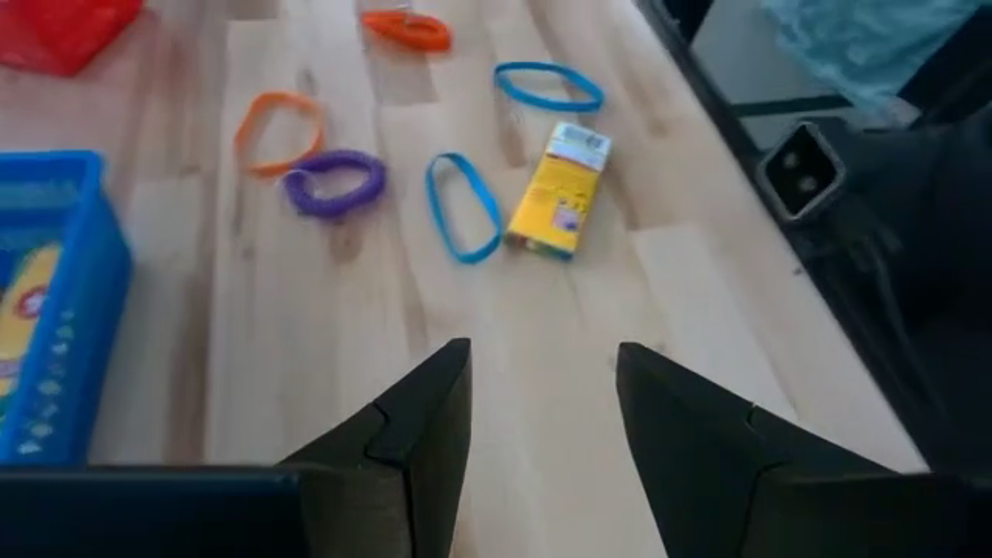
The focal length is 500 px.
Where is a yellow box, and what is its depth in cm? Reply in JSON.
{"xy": [552, 211], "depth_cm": 27.2}
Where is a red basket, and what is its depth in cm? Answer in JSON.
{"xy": [56, 31], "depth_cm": 28.6}
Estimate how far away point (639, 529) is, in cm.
20.7
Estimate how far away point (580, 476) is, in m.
0.215
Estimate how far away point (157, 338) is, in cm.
22.8
